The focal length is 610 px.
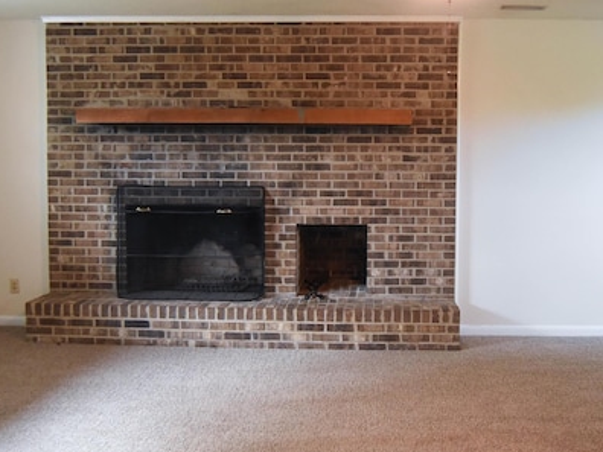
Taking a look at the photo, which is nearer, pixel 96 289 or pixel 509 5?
pixel 509 5

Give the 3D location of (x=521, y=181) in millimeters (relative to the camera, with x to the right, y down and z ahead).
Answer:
(1610, -322, 4320)

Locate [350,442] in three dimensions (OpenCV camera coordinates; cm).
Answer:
(23, 100, 286)

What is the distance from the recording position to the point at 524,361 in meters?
3.86

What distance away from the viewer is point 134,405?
333 cm

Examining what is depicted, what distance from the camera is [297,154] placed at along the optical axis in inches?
173

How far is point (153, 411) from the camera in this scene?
3.26 metres

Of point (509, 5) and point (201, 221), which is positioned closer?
point (509, 5)

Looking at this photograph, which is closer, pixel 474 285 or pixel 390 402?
pixel 390 402

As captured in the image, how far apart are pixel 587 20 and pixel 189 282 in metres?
3.45

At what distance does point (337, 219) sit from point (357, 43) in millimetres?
1280

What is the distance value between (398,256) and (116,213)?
6.87 feet

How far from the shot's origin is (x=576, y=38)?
4183 millimetres

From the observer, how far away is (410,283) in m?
4.42

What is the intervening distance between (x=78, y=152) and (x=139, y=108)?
623 mm

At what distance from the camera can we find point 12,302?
190 inches

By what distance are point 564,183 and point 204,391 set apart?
9.38 feet

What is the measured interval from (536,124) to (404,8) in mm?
1291

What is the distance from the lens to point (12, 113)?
15.3 feet

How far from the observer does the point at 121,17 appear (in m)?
4.39

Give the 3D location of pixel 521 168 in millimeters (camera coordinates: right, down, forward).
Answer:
(1608, -422, 4310)
